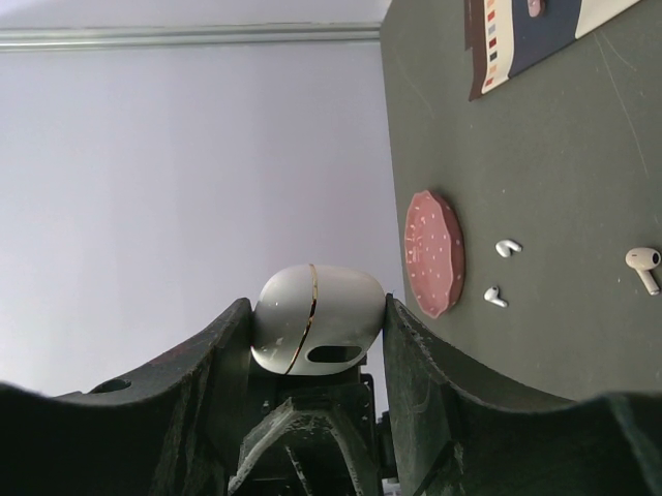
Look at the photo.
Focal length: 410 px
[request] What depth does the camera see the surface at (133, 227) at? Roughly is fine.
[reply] 83 centimetres
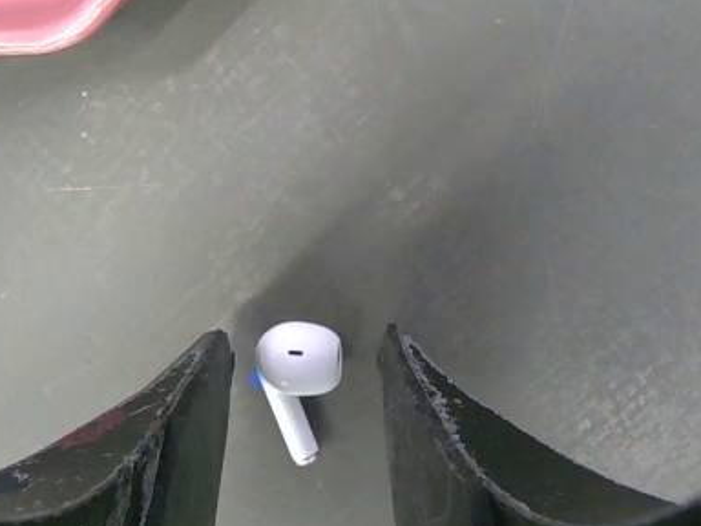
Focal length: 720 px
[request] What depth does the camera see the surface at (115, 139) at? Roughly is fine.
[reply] 16 centimetres
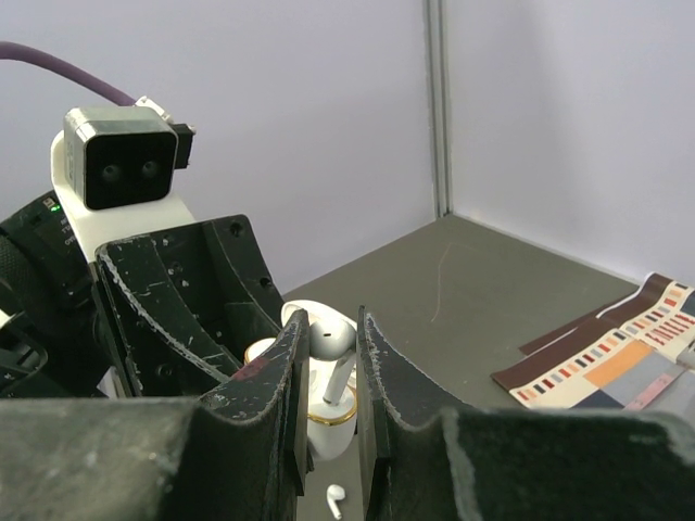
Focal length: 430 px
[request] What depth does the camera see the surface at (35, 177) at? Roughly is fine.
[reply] 55 centimetres
